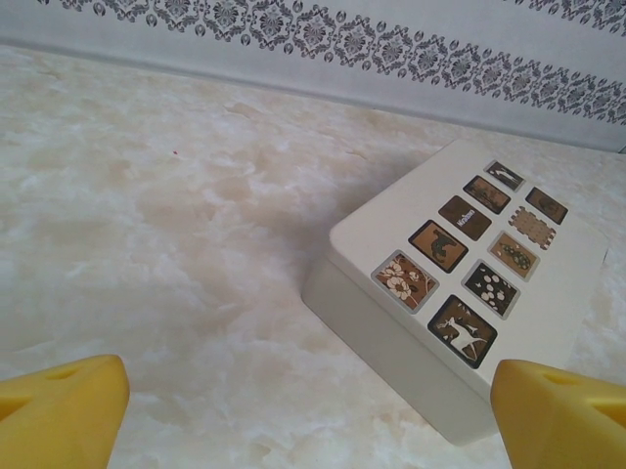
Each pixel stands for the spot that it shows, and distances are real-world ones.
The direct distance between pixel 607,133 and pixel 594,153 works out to 8.8cm.
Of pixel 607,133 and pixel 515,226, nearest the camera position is pixel 515,226.
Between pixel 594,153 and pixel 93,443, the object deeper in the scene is pixel 594,153.
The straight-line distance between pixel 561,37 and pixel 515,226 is 43.2cm.
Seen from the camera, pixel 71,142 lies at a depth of 37.7cm.
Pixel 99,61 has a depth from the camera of 49.1cm.
